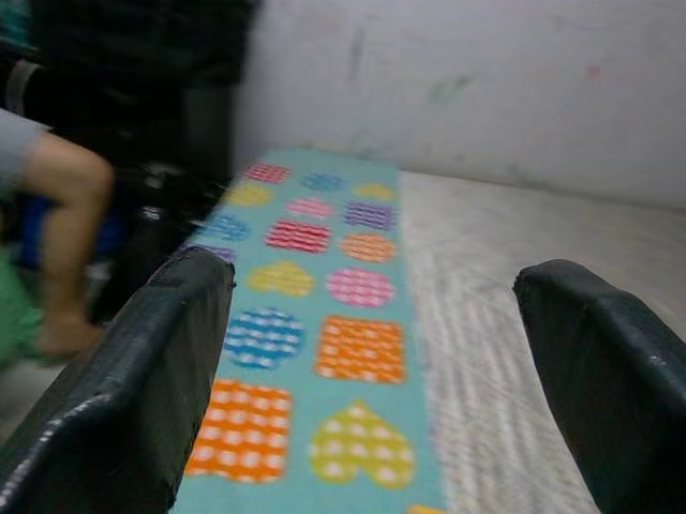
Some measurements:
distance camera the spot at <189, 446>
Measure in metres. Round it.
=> about 0.08 metres
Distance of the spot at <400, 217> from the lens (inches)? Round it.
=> about 43 inches
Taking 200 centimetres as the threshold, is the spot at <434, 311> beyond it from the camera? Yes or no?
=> no
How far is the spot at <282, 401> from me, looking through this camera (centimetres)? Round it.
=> about 56 centimetres
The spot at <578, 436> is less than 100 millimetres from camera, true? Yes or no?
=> yes
